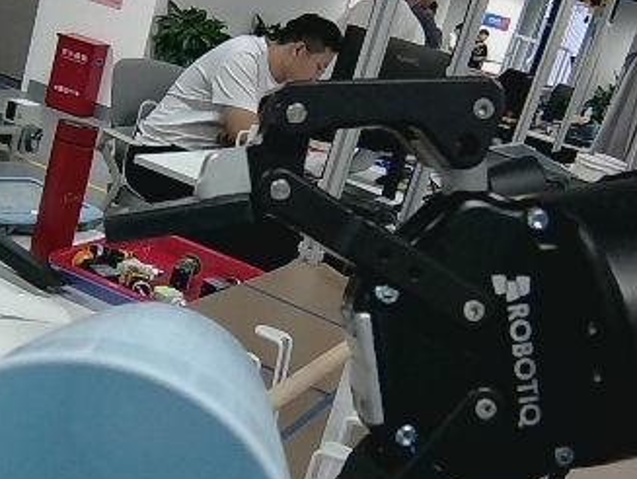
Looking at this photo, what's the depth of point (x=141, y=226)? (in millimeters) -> ~216 mm.
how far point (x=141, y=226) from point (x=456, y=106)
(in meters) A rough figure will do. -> ~0.09 m.
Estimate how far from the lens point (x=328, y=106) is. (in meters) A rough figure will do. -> ~0.22 m.
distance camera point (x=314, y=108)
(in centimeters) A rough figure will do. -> ~22 cm.
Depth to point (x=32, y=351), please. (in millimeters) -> ~157 mm.
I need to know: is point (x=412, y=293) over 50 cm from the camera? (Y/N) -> N.
